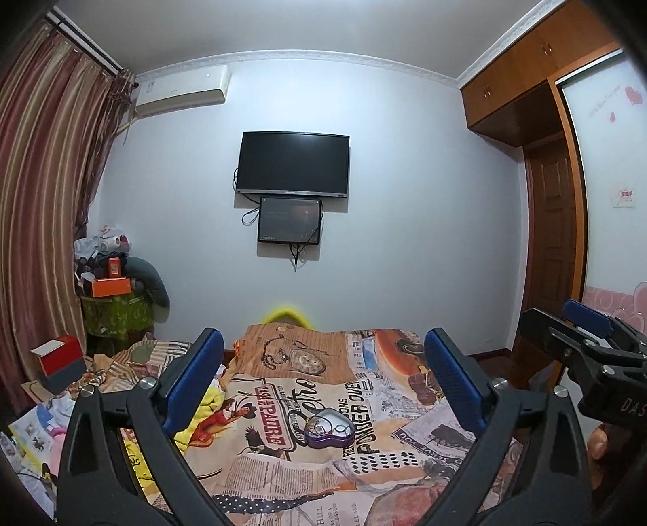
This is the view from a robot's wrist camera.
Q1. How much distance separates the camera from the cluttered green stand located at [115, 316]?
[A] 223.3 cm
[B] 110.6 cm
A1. B

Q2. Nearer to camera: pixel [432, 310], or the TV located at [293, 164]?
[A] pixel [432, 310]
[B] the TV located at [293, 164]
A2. B

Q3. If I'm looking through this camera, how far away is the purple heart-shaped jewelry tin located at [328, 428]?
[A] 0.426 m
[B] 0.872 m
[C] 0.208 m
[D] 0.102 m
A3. A

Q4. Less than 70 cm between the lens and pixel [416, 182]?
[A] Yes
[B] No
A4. B

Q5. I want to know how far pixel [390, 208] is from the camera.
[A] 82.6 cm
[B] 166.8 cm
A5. B

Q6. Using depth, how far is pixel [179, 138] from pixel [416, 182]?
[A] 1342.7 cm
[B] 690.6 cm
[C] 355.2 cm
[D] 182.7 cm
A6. D

